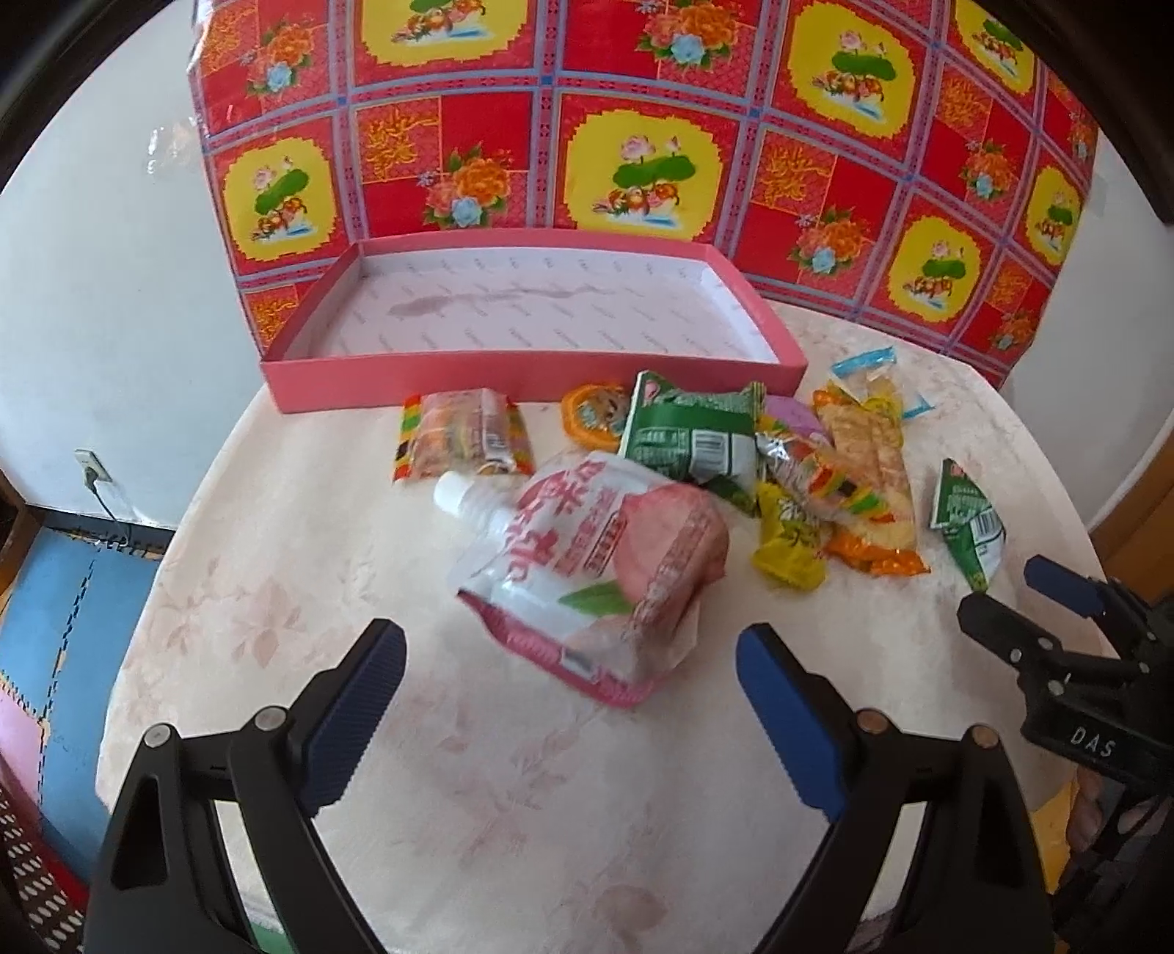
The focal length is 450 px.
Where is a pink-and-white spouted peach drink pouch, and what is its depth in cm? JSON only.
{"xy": [609, 548], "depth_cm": 13.1}
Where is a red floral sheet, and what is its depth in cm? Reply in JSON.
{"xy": [808, 160], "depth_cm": 23.1}
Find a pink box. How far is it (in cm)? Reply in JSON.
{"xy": [519, 312], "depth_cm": 26.3}
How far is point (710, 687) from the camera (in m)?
0.13
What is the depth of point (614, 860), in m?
0.10
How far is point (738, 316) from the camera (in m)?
0.27
